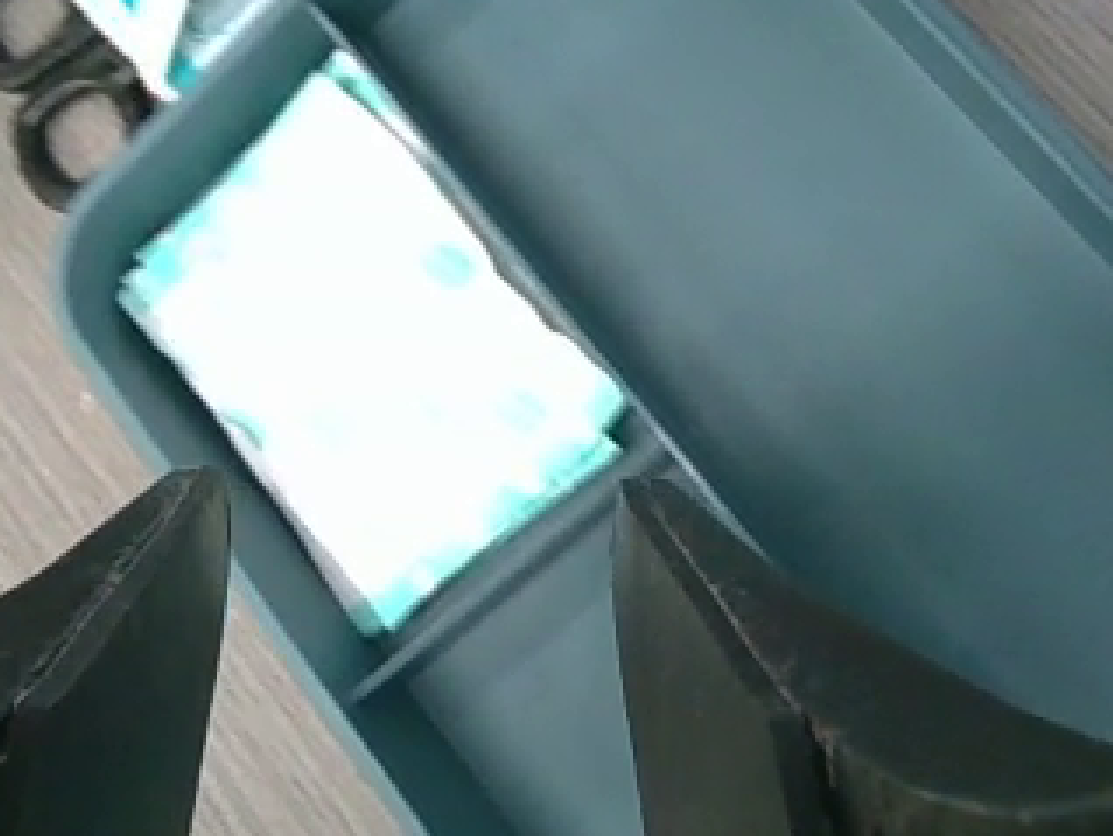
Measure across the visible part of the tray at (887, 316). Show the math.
True span ≈ 15.3 cm
Opposite edges: (332, 721), (1099, 169)
Apparent span = √((1099 - 332)² + (721 - 169)²) = 945 px
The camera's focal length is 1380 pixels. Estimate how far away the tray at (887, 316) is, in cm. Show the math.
Depth = focal length · true span / apparent span = 1380 · 15.3 / 945 = 22.3 cm
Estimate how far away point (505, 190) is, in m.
0.264
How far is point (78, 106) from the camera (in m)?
0.297
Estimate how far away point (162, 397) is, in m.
0.269
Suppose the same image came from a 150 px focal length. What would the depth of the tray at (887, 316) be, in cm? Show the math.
Depth = focal length · true span / apparent span = 150 · 15.3 / 945 = 2.4 cm
